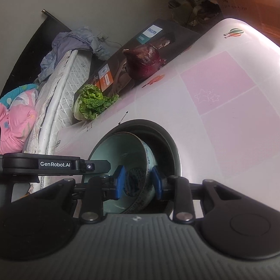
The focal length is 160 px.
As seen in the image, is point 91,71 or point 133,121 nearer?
point 133,121

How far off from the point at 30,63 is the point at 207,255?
2.017 meters

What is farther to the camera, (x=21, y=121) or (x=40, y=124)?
(x=21, y=121)

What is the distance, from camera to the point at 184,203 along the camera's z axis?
0.225ft

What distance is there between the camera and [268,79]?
6.48 inches

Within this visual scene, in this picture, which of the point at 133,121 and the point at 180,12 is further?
the point at 180,12

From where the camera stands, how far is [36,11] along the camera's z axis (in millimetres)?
944

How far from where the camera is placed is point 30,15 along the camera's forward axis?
94.8cm

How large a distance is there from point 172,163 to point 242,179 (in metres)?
0.087

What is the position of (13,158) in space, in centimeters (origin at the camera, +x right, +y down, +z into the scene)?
(-11.4, 1.8, 11.3)

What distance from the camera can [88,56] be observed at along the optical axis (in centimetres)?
129.6

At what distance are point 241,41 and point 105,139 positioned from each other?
300 mm

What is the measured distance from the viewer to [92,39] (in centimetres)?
112.0

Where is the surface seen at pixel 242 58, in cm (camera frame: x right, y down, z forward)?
(17.2, -13.2, 20.3)

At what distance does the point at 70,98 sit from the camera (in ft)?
2.848

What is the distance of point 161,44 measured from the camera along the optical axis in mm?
457

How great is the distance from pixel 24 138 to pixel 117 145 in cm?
71.2
